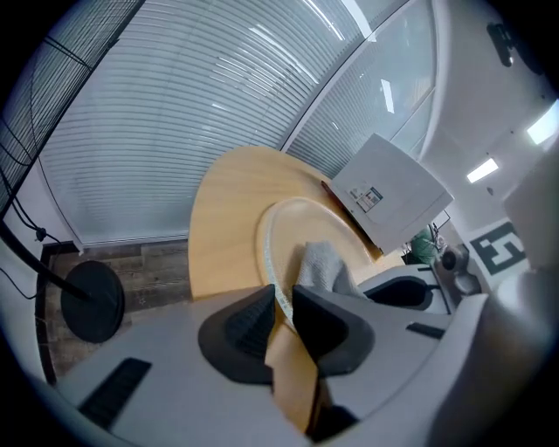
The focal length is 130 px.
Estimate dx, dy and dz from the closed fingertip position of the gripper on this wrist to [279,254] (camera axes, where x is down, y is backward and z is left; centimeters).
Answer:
(-1.8, -3.7, 0.9)

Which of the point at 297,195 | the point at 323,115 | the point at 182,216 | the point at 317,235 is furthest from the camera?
the point at 182,216

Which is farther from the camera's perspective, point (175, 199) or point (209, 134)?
point (175, 199)

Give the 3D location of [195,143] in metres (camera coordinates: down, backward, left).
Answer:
(-0.308, -0.410, 0.331)

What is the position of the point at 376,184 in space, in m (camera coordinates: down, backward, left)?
(-0.110, -0.318, -0.272)

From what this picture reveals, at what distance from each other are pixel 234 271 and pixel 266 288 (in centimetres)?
3.1

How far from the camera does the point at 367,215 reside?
1.111 ft

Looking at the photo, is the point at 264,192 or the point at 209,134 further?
the point at 209,134

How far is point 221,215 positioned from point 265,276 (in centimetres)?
8.0

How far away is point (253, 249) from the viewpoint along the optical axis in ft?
0.427

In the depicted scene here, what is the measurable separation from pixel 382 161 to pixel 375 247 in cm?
25.5

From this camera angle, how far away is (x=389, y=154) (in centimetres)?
28.7

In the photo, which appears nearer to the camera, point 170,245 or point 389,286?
point 389,286

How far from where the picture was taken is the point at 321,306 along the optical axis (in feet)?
0.232

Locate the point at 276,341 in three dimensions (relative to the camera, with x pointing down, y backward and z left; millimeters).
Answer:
(91, -80, 3)

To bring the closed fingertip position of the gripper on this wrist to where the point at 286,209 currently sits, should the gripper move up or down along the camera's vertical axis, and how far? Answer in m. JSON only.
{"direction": "up", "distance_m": 0.077}

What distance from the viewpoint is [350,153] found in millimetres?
899

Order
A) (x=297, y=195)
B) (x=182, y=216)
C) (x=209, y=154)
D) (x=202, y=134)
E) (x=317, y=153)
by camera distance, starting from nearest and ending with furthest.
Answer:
(x=297, y=195), (x=202, y=134), (x=209, y=154), (x=182, y=216), (x=317, y=153)

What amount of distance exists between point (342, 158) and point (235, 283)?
1112mm

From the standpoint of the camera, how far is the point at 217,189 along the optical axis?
15.8 cm

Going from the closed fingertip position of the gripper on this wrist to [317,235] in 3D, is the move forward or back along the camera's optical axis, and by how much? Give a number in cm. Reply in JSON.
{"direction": "forward", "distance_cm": 10.2}

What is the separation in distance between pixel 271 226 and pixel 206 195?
0.285ft

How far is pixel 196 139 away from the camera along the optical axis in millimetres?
402

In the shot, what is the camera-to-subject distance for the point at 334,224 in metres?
0.272

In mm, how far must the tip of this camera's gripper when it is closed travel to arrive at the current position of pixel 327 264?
54

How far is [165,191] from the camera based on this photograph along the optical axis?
1.576 ft

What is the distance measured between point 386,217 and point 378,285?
26.7 centimetres
